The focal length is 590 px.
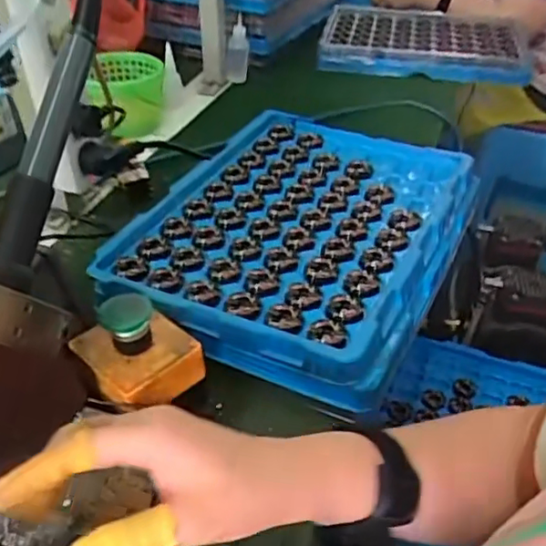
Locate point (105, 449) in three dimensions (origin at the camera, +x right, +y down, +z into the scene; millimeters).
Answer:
(-80, 85, 276)

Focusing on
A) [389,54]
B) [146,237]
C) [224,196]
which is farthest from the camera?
[389,54]

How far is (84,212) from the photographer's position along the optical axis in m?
0.703

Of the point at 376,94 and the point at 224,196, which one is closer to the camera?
the point at 224,196

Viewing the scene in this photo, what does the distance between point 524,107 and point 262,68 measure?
0.865 m

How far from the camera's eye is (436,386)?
34.38 inches

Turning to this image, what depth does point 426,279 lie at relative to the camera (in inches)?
21.44

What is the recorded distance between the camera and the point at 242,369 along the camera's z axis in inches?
18.86

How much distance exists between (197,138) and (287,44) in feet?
1.055

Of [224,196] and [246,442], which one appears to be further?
[224,196]

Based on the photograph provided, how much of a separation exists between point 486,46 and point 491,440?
2.958 feet

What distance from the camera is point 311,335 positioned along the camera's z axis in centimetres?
46.6

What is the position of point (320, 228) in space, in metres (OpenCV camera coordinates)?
(0.047, -0.043, 0.586)

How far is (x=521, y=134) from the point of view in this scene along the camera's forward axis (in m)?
1.457

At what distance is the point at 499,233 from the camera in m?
1.044

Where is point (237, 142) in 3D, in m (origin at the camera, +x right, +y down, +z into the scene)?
(-0.043, -0.155, 0.720)

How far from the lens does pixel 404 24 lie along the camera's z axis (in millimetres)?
1232

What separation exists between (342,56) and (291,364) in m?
0.786

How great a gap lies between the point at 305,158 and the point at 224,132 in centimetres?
29.5

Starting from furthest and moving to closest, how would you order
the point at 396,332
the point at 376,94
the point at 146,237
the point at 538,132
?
1. the point at 538,132
2. the point at 376,94
3. the point at 146,237
4. the point at 396,332

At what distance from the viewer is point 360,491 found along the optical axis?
321 millimetres

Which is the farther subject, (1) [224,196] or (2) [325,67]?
(2) [325,67]

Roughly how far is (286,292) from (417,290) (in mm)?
123
